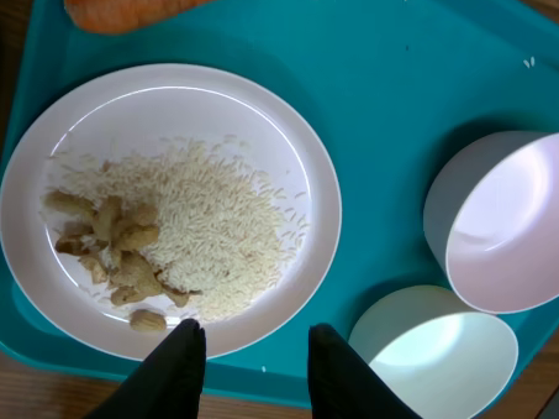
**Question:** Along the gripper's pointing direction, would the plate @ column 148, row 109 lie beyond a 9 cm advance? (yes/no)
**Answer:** yes

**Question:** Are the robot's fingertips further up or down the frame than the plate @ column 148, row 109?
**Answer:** down

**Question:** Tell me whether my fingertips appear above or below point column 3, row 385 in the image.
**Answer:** above

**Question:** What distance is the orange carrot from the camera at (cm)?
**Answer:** about 17 cm

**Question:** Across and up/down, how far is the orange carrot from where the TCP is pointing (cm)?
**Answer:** left 6 cm / up 7 cm

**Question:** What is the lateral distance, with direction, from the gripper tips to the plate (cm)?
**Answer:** left 6 cm

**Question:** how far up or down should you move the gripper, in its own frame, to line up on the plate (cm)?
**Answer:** up 2 cm

